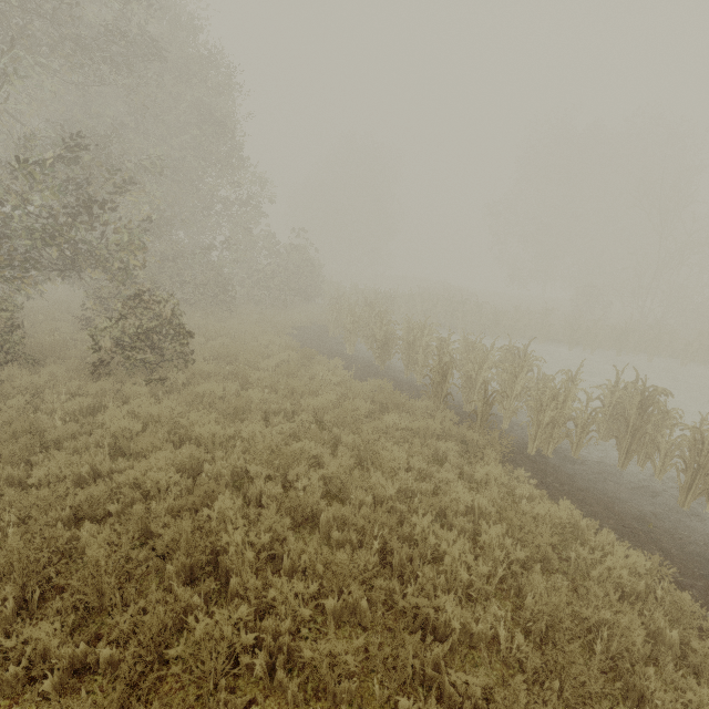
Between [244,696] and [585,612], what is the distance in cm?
342

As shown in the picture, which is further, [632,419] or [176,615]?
[632,419]

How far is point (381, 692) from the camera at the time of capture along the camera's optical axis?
3.09 meters

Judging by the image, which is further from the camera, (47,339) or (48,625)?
(47,339)

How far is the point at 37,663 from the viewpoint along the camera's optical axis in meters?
3.08

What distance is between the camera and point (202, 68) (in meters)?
14.4

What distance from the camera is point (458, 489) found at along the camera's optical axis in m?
5.32

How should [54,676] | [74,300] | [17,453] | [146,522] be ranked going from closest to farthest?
1. [54,676]
2. [146,522]
3. [17,453]
4. [74,300]

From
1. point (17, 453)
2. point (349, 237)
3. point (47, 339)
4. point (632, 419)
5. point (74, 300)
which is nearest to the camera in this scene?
point (17, 453)

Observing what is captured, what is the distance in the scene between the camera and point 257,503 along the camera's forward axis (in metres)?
5.25

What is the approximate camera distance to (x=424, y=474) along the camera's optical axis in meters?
6.43

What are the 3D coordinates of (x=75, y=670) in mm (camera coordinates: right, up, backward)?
(-2485, -2821, -3162)

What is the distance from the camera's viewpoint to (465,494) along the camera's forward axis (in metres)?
5.31

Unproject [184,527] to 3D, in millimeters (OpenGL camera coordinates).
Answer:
(-1945, -1983, -4055)

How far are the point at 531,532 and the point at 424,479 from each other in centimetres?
193

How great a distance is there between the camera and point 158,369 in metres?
9.29

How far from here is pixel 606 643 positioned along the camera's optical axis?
3719mm

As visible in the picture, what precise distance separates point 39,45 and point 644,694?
1729 centimetres

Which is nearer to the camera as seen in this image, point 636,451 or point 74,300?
point 636,451

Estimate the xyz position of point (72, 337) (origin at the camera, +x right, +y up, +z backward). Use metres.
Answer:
(-9.35, 0.57, -11.76)
